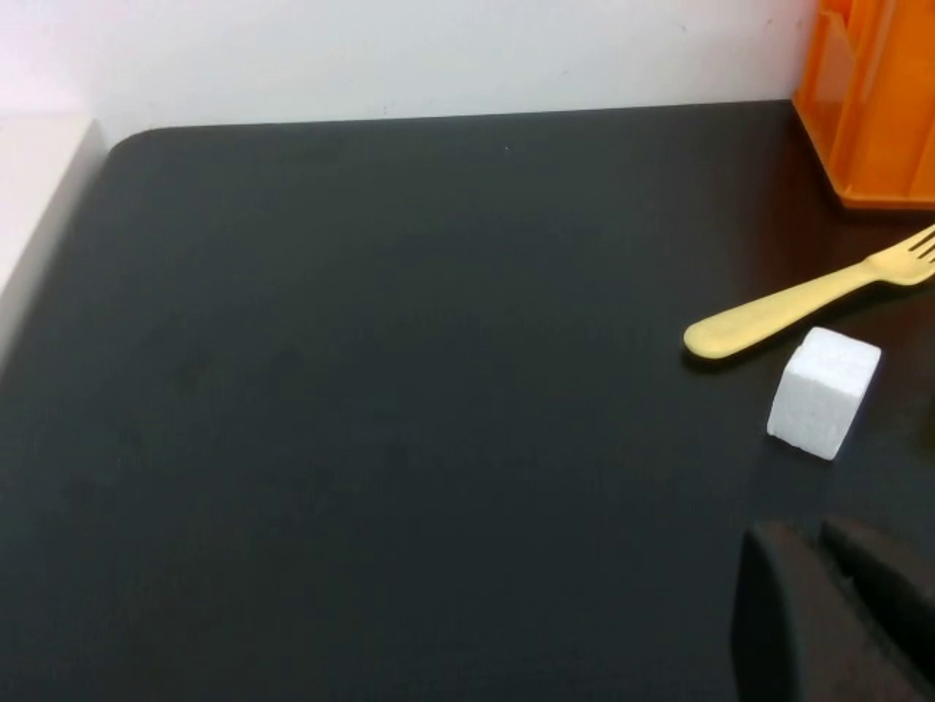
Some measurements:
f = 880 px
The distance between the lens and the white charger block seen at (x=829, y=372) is 31.7 centimetres.
